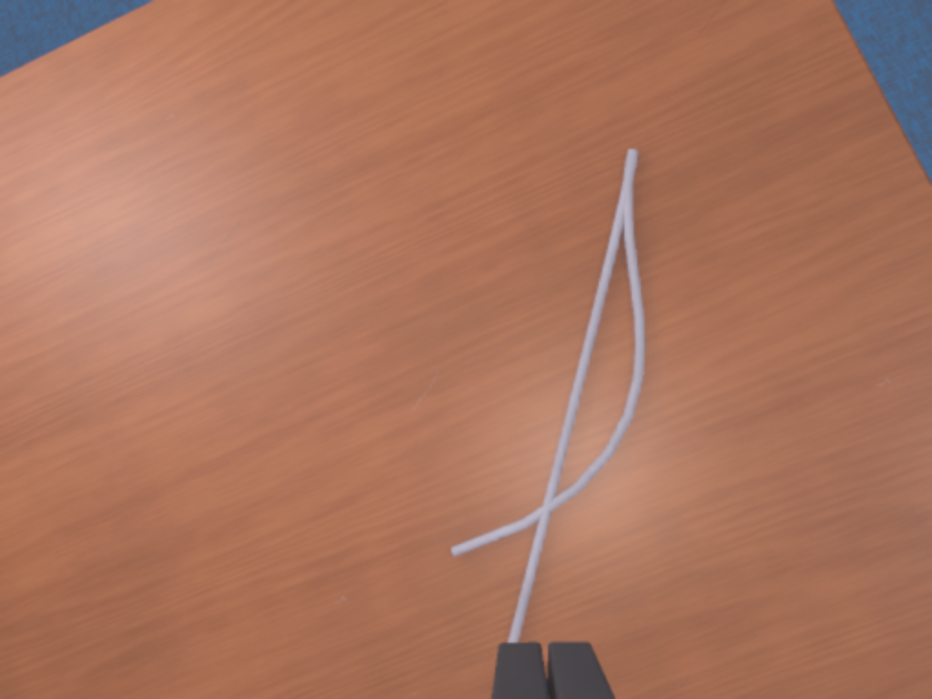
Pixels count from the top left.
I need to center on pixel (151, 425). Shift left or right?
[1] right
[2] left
2
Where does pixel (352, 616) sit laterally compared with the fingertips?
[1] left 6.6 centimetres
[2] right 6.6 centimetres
1
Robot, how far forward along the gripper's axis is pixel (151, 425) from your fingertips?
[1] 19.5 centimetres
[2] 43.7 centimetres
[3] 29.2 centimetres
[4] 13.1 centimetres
3
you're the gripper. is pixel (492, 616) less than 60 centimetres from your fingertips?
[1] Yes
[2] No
1
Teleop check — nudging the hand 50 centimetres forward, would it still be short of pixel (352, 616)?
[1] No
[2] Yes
1
